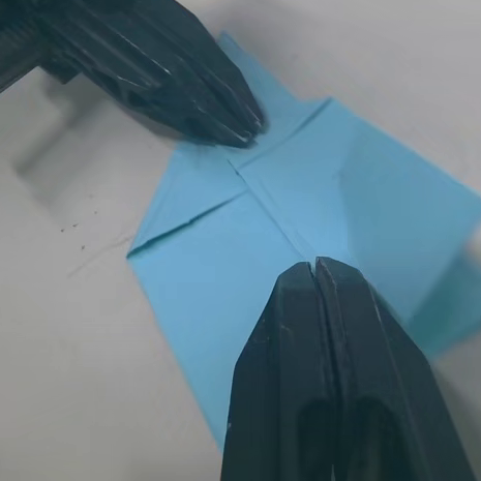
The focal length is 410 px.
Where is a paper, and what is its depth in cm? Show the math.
Position in the image: (326, 185)
Opposite edges: (141, 282), (417, 155)
Apparent size = sqrt((417 - 141)**2 + (282 - 155)**2) = 304 px
True size ~ 9.0 cm
Distance from the camera = focal length * true size / apparent size = 410 * 9.0 / 304 = 12.1 cm
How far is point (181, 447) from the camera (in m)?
0.100
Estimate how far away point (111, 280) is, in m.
0.127
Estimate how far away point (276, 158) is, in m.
0.128
